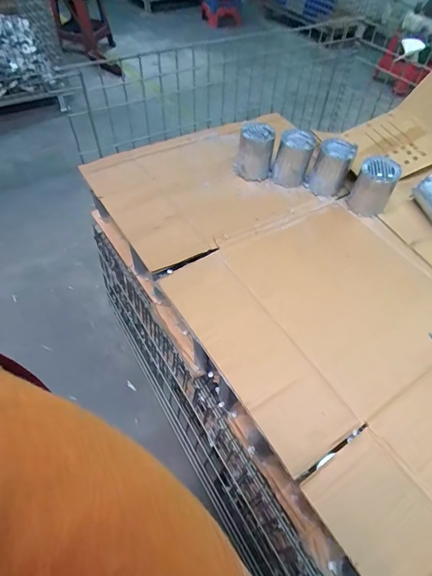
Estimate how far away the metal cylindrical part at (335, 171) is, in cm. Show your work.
Edges: (341, 139), (320, 196)
Real size ≈ 15.6 cm
Size in pixels = sqrt((341 - 320)^2 + (196 - 139)^2) = 61 px
Focal length ≈ 350 px
Distance from the camera = focal length * real size / size in pixels = 350 * 15.6 / 61 = 89.5 cm
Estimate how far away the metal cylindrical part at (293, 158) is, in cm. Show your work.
Edges: (301, 130), (284, 187)
Real size ≈ 15.7 cm
Size in pixels = sqrt((301 - 284)^2 + (187 - 130)^2) = 59 px
Distance from the camera = focal length * real size / size in pixels = 350 * 15.7 / 59 = 93.1 cm
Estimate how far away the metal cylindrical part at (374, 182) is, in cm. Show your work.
Edges: (387, 156), (360, 216)
Real size ≈ 15.8 cm
Size in pixels = sqrt((387 - 360)^2 + (216 - 156)^2) = 66 px
Distance from the camera = focal length * real size / size in pixels = 350 * 15.8 / 66 = 83.8 cm
